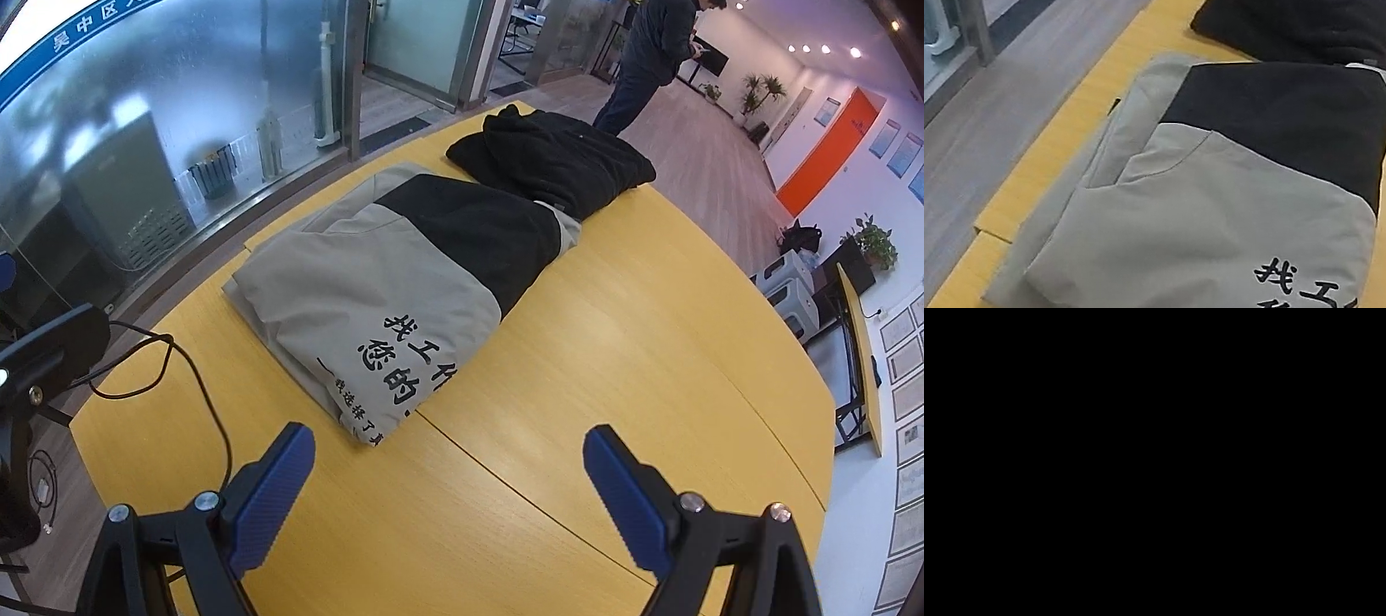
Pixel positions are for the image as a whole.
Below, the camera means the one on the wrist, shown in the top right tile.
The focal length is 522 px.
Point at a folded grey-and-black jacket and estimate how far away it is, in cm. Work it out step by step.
Pixel: (1212, 227)
Endpoints: (1077, 154), (1369, 268)
Apparent size = √((1369 - 1077)² + (268 - 154)²) = 313 px
True size ≈ 28.4 cm
Distance from the camera = focal length × true size / apparent size = 522 × 28.4 / 313 = 47.4 cm
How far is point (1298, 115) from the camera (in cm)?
48.1
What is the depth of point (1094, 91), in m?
0.615
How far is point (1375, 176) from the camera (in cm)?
45.7
